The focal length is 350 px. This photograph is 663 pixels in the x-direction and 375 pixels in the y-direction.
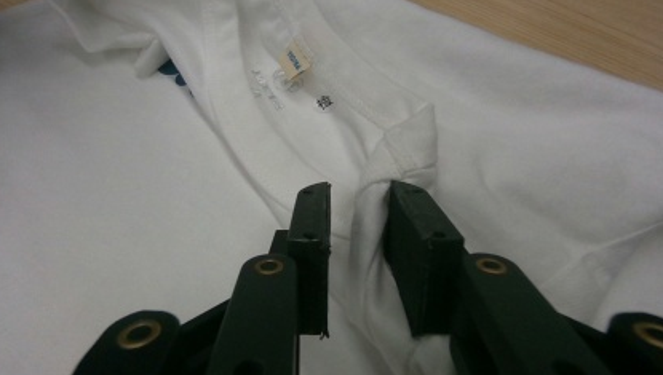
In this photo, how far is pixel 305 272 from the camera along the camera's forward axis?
0.234 ft

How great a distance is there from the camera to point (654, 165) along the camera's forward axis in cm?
9.6

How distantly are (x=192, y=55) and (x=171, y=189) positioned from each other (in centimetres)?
6.4

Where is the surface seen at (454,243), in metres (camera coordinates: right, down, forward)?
(0.025, 0.011, 0.071)

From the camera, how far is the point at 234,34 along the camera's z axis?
146 mm

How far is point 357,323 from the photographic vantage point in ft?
0.278

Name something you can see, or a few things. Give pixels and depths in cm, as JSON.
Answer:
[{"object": "collar", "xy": [408, 147], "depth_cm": 9.8}]

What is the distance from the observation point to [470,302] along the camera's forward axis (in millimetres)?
63

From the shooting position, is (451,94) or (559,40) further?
(559,40)

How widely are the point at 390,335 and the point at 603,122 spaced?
3.70 inches

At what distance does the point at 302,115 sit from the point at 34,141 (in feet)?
0.344

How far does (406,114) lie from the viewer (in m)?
0.109

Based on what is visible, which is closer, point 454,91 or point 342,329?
point 342,329

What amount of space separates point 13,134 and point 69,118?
0.067 ft

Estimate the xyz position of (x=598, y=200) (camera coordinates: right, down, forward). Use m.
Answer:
(0.072, 0.003, 0.094)

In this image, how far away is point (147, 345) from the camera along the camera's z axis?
5.2cm

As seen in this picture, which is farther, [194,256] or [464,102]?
[464,102]

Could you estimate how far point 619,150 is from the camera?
9.9 centimetres
